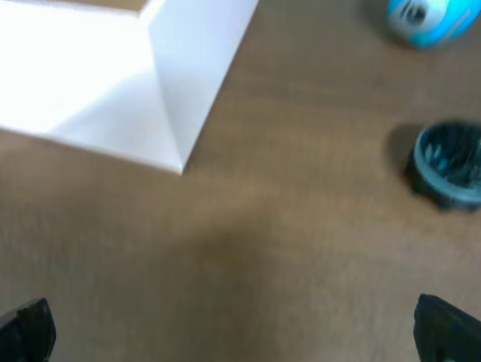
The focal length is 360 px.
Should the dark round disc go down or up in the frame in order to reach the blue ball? Up
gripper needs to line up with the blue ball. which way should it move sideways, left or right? Right
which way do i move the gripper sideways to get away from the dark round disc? Left
